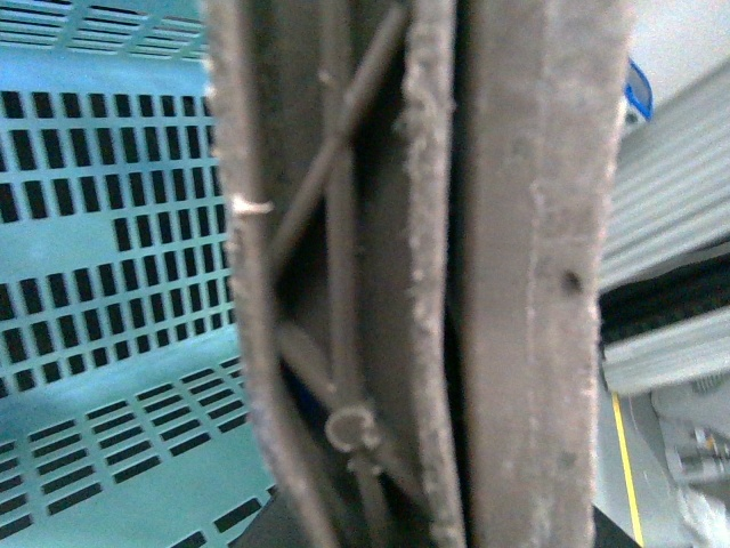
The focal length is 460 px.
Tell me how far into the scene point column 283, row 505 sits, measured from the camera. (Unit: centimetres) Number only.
5.9

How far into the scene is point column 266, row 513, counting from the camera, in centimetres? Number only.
5.9

